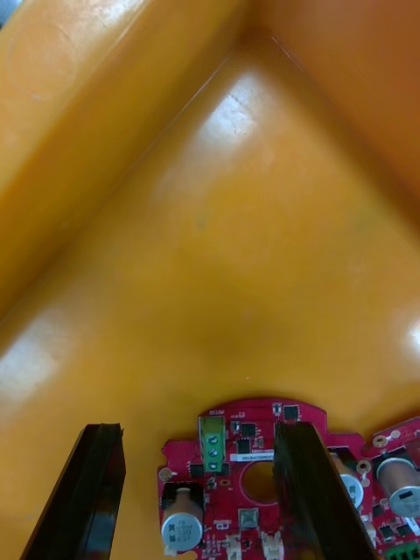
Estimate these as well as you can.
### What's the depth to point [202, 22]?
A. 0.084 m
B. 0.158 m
A. 0.084 m

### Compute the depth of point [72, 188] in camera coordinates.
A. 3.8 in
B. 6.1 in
A. 3.8 in

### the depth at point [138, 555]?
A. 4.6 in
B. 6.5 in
B. 6.5 in

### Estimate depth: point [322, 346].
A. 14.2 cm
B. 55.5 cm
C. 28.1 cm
A. 14.2 cm

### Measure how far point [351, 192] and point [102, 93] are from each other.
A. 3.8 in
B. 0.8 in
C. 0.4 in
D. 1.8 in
A. 3.8 in

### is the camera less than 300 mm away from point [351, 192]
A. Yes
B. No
A. Yes

